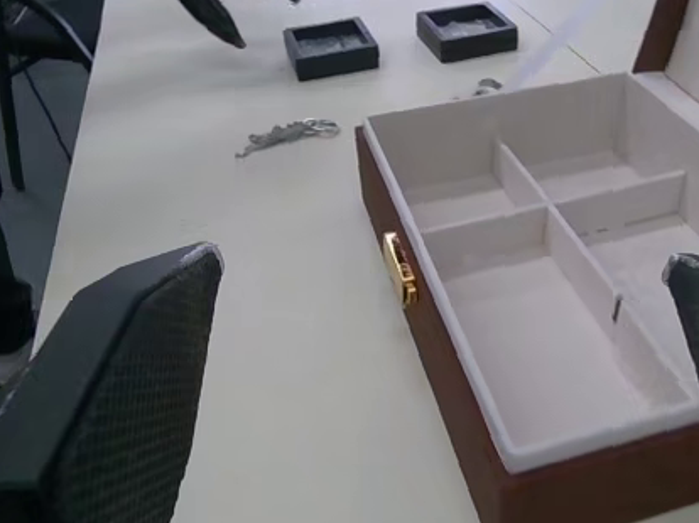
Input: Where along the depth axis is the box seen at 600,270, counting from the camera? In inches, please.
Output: around 11.1 inches
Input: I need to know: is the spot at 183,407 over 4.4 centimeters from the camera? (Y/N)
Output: Y
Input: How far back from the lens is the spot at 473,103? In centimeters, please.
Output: around 36.0 centimeters
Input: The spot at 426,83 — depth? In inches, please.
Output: around 19.7 inches
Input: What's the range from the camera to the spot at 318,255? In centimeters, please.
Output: around 35.9 centimeters
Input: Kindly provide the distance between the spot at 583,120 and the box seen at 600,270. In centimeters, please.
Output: around 12.8 centimeters
